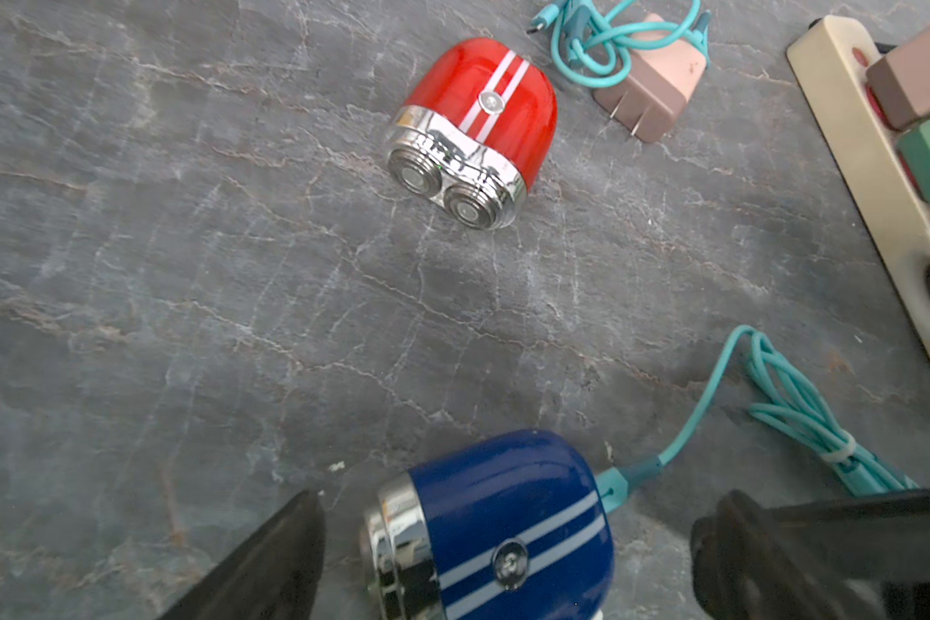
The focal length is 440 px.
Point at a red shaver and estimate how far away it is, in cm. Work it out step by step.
Pixel: (476, 122)
Opposite edges: (433, 201), (522, 58)
Size in pixels = √((522 − 433)² + (201 − 58)²) = 168 px
True size ≈ 6.6 cm
Distance from the camera = focal length × true size / size in pixels = 440 × 6.6 / 168 = 17.3 cm
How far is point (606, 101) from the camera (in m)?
0.225
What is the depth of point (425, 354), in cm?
15.9
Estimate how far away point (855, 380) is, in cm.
23.1
